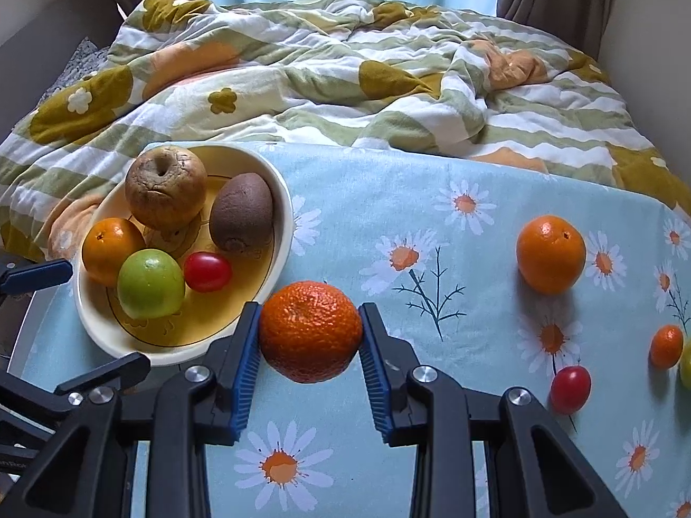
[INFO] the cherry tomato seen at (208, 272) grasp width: 3.5 cm.
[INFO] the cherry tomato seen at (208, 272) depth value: 21.7 cm.
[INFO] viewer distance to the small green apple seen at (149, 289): 19.1 cm.
